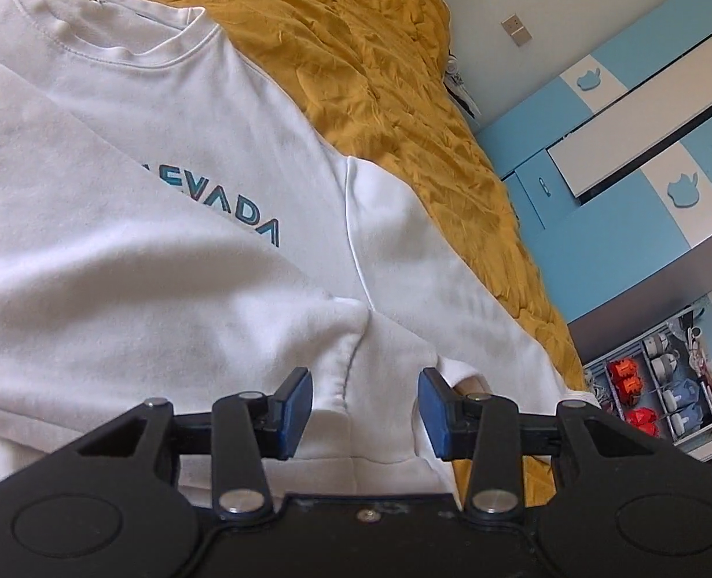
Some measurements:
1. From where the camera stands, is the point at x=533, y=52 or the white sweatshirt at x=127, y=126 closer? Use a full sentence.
Of the point at x=533, y=52 and the white sweatshirt at x=127, y=126, the shallower in depth is the white sweatshirt at x=127, y=126.
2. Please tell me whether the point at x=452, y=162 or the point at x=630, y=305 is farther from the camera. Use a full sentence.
Of the point at x=452, y=162 and the point at x=630, y=305, the camera is farther from the point at x=630, y=305.
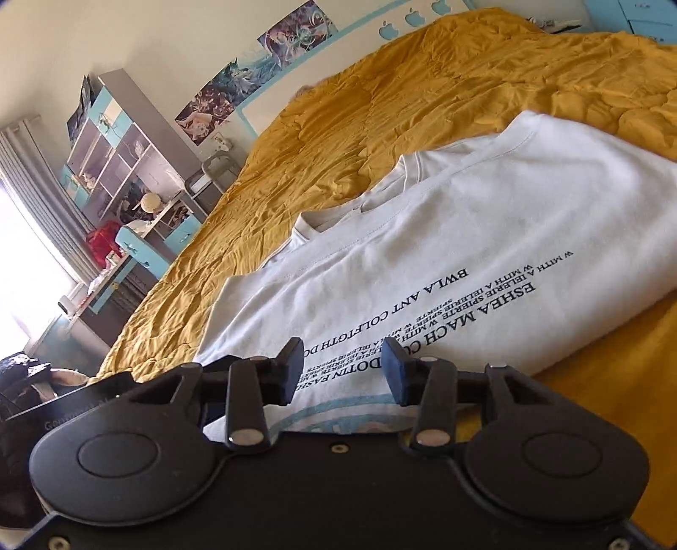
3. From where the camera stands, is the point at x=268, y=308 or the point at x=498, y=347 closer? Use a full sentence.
Of the point at x=268, y=308 and the point at x=498, y=347, the shallower in depth is the point at x=498, y=347.
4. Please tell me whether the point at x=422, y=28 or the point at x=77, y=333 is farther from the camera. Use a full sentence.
Of the point at x=422, y=28 and the point at x=77, y=333, the camera is farther from the point at x=77, y=333.
